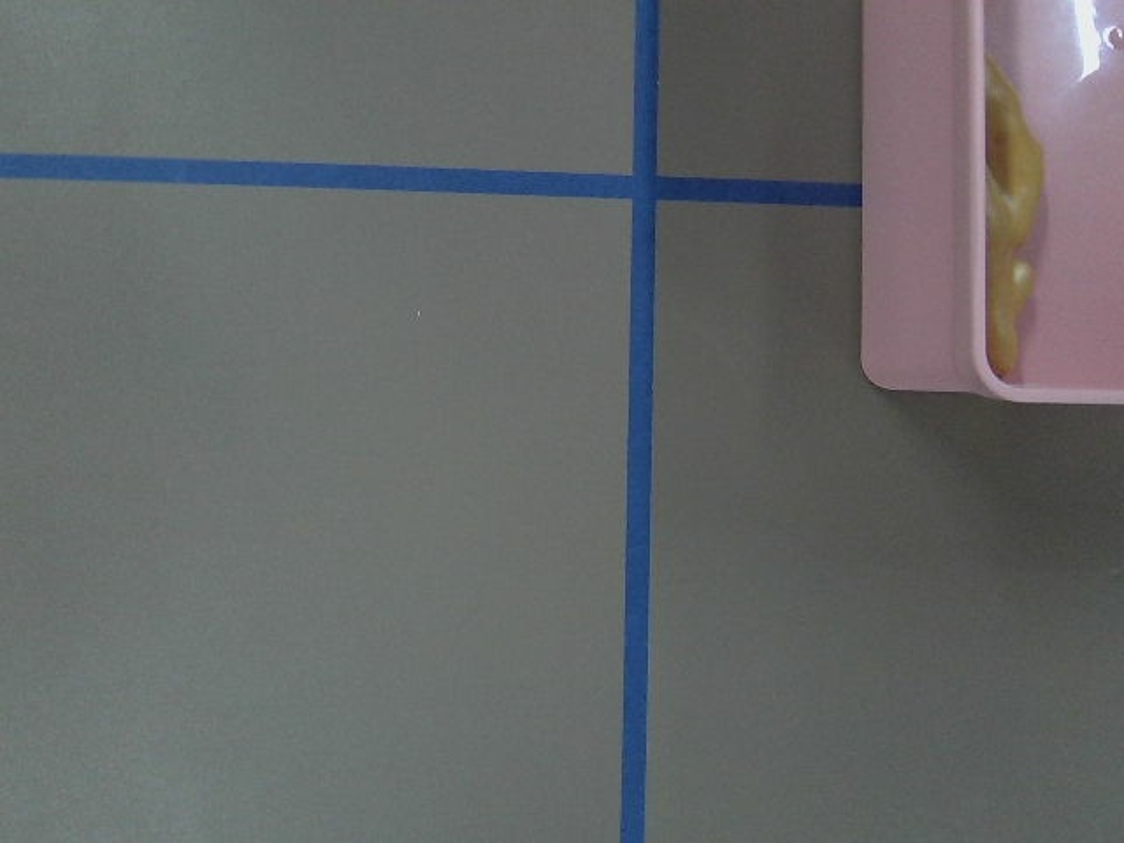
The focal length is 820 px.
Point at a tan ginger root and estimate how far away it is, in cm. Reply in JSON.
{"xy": [1012, 148], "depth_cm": 32.3}
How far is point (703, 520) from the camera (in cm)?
33.8
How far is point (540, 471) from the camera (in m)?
0.334
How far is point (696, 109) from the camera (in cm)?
33.9
